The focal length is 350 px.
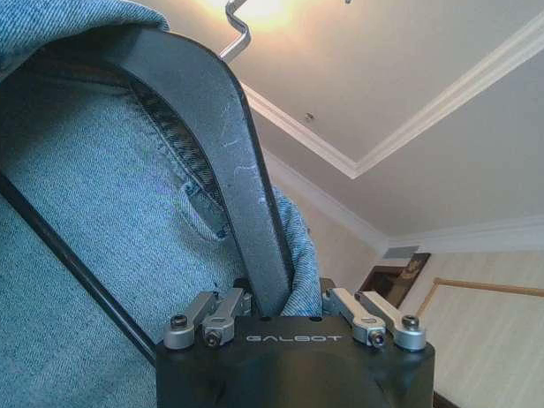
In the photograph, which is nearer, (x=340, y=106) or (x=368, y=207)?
(x=340, y=106)

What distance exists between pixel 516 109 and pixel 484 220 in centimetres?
129.1

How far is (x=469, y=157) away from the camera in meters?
2.237

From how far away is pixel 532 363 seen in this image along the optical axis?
1.737 metres

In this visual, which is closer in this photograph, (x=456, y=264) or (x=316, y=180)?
(x=456, y=264)

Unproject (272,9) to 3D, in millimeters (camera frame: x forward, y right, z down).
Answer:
(2317, 3, -1312)

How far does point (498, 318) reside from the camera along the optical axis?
6.896ft

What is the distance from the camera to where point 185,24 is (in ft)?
10.397

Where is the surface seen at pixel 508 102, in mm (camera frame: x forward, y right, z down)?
(1730, 1177, -504)

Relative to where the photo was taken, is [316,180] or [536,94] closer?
[536,94]

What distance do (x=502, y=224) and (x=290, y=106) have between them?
205.6 centimetres

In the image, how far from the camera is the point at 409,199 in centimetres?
325.7

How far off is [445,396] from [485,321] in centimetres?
52.8

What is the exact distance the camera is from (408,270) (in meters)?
3.524

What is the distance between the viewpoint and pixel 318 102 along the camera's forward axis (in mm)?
3004

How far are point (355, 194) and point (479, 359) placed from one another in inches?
87.30

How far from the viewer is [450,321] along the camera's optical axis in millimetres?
2458
